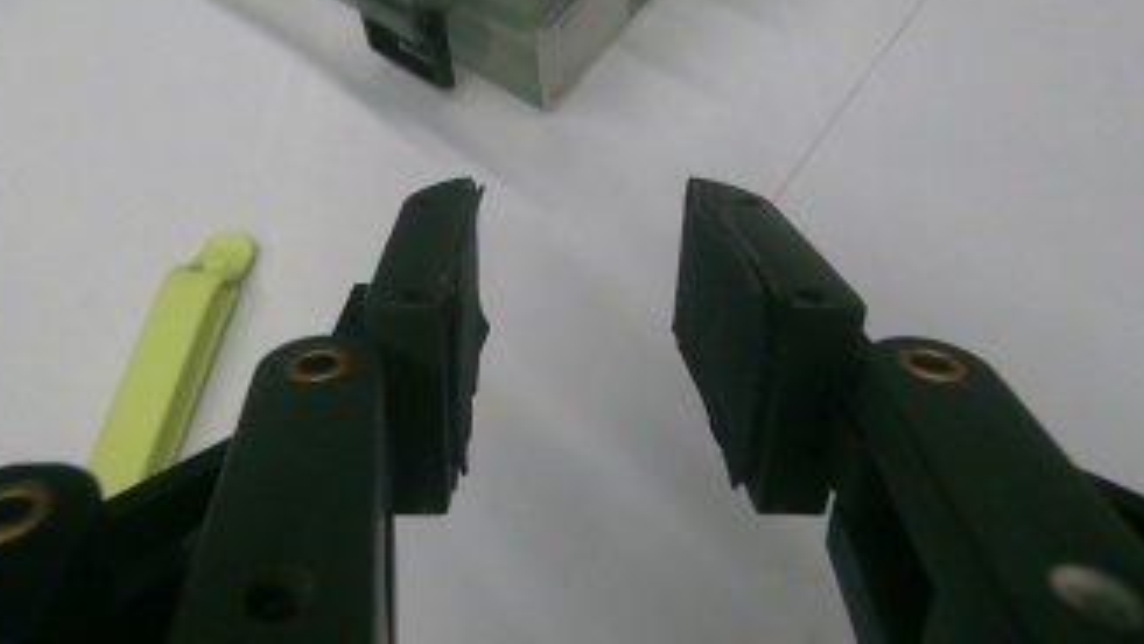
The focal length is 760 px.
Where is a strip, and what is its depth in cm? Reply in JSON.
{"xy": [176, 351], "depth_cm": 16.0}
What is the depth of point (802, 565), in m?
0.134
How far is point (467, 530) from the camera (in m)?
0.144
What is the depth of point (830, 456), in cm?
6.9
